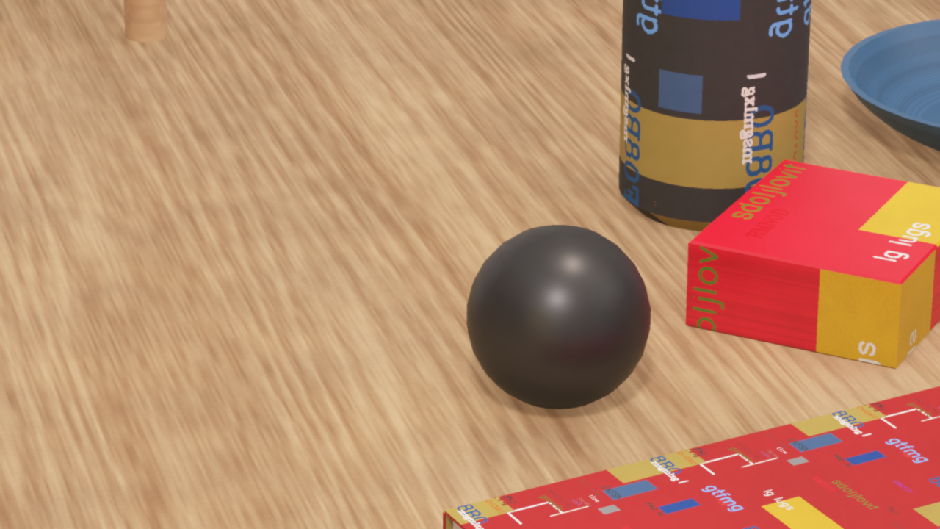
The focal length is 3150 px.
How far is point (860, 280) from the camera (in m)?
0.997
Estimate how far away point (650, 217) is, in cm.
111.4
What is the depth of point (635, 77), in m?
1.096
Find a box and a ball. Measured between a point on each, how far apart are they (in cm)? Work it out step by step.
Box: at (822, 264), depth: about 100.3 cm
Ball: at (558, 317), depth: about 94.3 cm
Difference in the image plane: about 8.7 cm
Depth difference = 100.3 - 94.3 = 6.0 cm
Total distance = sqrt(difference in the image plane^2 + depth difference^2) = sqrt(8.7^2 + 6.0^2) = 10.6 cm
